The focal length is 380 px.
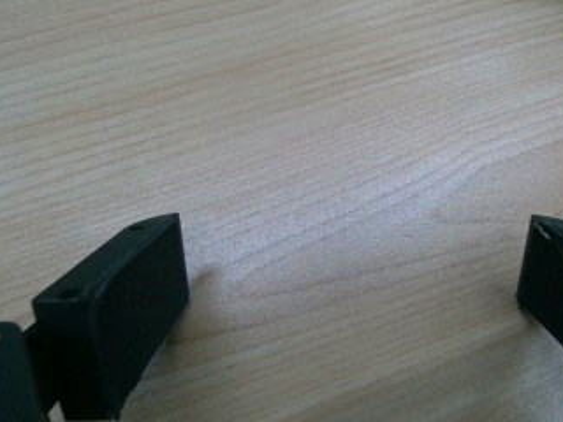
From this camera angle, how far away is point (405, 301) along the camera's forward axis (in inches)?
4.06

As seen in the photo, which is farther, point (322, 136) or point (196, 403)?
point (322, 136)

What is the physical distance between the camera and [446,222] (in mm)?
112

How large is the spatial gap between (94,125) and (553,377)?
159 mm

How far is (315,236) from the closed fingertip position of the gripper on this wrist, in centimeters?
0.9

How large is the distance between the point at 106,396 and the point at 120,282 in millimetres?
19

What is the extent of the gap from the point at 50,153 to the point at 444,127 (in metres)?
0.133

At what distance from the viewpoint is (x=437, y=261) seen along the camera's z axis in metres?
0.107

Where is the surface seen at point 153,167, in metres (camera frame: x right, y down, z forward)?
(-0.041, -0.014, 0.128)

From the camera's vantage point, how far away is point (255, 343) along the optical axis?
0.102 meters

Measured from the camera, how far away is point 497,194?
11.5cm

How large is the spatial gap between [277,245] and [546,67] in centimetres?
12.2

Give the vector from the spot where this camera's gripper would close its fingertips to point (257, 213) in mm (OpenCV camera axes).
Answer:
(-26, -7, 6)

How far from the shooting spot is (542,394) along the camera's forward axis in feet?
0.297

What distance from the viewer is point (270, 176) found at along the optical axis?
123 mm

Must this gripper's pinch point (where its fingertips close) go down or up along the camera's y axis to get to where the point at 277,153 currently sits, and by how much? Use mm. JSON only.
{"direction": "up", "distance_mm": 26}

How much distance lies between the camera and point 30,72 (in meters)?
0.150

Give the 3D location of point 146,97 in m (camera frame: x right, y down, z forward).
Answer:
(-0.048, -0.041, 0.141)

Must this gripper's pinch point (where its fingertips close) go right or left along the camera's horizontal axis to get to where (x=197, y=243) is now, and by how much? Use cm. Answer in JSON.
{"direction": "left", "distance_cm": 4.4}

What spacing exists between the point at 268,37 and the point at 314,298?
0.104 metres

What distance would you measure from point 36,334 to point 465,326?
0.315 ft

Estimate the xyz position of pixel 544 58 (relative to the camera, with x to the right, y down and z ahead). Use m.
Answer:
(0.101, -0.058, 0.137)

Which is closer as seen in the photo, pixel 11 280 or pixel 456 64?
pixel 11 280

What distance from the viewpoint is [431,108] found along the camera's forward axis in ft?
0.429
